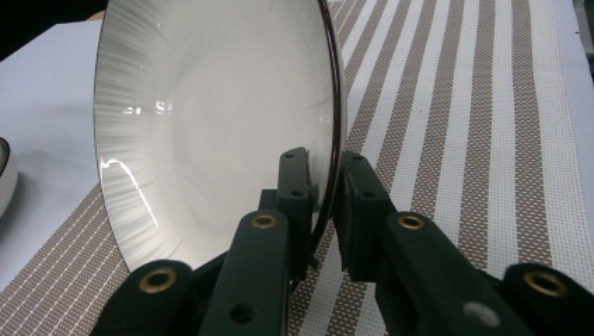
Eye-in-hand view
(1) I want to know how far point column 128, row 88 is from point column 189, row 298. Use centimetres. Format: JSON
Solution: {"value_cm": 16.2}
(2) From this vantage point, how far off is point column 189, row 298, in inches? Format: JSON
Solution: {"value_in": 2.1}
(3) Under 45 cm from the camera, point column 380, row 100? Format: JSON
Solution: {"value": true}
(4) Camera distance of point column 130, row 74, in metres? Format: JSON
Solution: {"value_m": 0.174}
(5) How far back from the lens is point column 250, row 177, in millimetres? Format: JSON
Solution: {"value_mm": 137}
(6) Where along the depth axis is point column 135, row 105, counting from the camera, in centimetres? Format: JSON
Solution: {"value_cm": 18.1}
